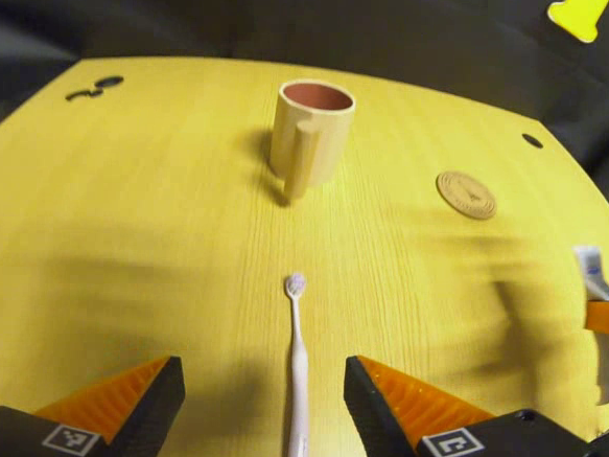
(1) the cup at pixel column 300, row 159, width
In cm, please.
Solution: 7.1 centimeters
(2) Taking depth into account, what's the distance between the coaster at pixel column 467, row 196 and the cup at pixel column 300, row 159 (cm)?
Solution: 24.6 centimeters
